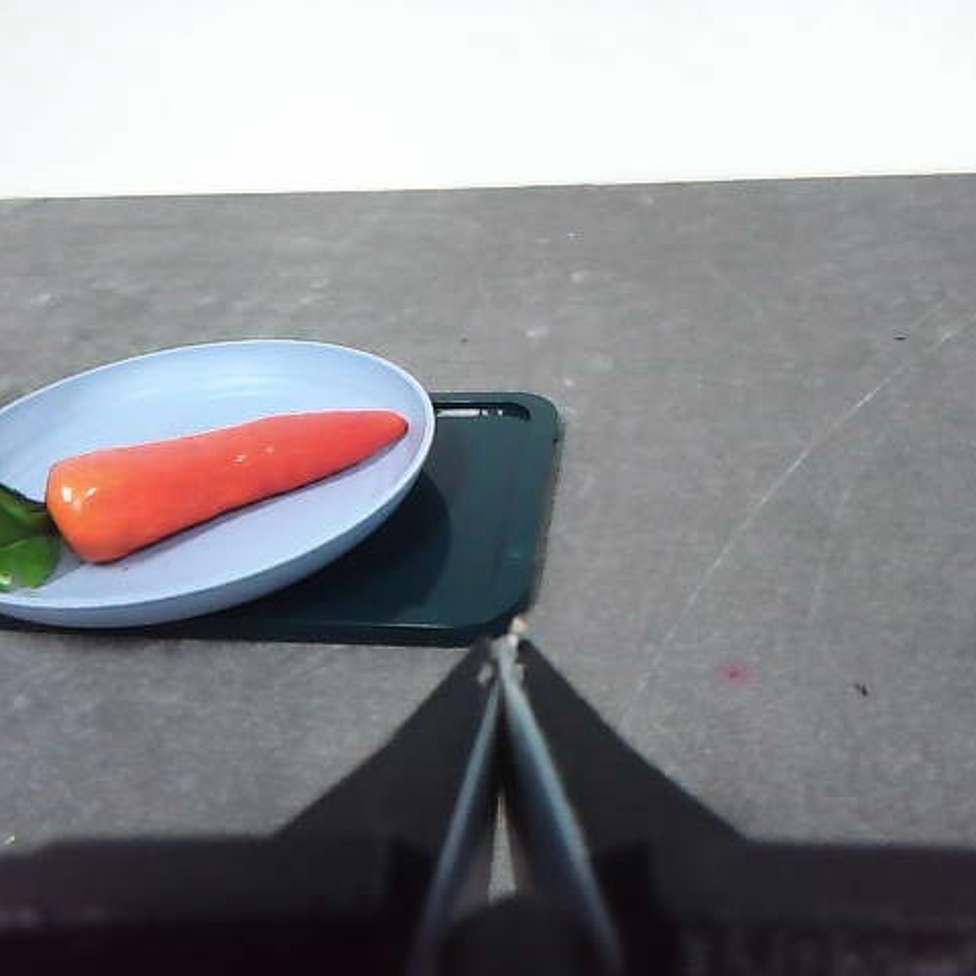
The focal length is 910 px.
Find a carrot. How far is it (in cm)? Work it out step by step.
Location: (116, 499)
Edges: (54, 521), (384, 411)
Size in the image = √((384 - 54)² + (521 - 411)²) = 348 px
Actual size ≈ 13.0 cm
Depth = focal length · actual size / size in the image = 910 · 13.0 / 348 = 34.0 cm
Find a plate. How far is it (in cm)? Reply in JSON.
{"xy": [216, 381], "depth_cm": 43.6}
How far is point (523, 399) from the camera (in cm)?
42.1
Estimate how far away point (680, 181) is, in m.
0.708
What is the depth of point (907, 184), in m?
0.662
